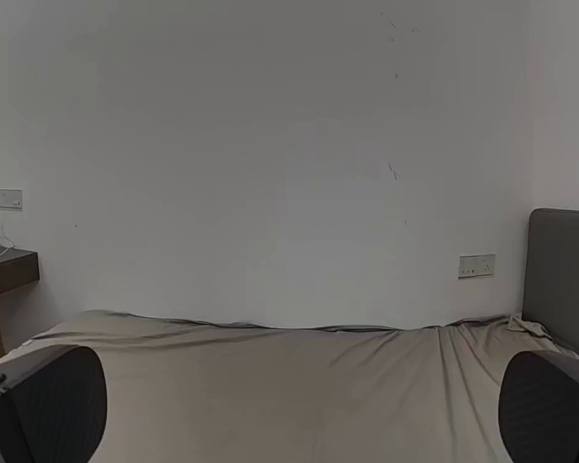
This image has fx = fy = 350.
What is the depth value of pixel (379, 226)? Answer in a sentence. The image puts pixel (379, 226) at a depth of 4.5ft.
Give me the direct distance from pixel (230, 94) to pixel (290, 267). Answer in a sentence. From pixel (230, 94) to pixel (290, 267) it is 2.4ft.
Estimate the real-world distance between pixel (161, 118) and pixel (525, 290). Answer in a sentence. The distance from pixel (161, 118) to pixel (525, 290) is 5.7ft.
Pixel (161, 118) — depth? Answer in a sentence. Measured from the camera, pixel (161, 118) is 4.4ft away.
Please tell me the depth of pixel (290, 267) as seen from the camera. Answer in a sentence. Along the camera's viewing axis, pixel (290, 267) is 4.6ft out.
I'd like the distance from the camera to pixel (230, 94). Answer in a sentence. Measured from the camera, pixel (230, 94) is 4.3ft away.
